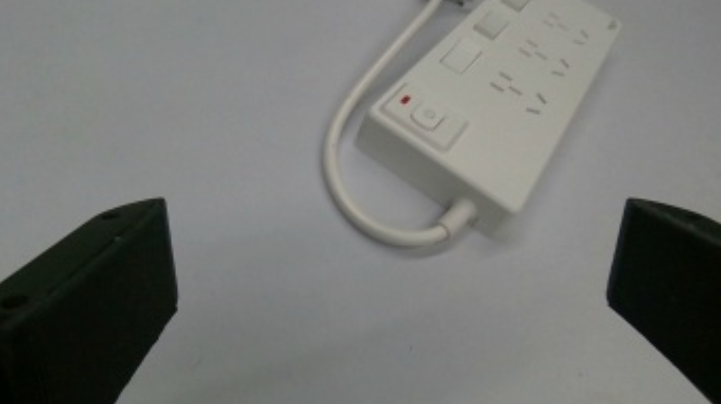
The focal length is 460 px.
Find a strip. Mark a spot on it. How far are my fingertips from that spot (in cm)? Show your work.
Where the fingertips would meet: at (402, 219), depth ≈ 11.2 cm
Strip: at (493, 96), depth ≈ 24.5 cm
Forward = object depth - fingertip depth = 24.5 - 11.2 = 13.3 cm
Right of the fingertips ≈ 6.1 cm
Down from the fingertips ≈ -6.4 cm
Straight-line distance = √(forward² + right² + down²) = √(13.3² + 6.1² + (-6.4)²) = 16.0 cm
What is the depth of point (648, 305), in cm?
8.6
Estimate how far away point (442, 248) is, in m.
0.22
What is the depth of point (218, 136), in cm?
21.9
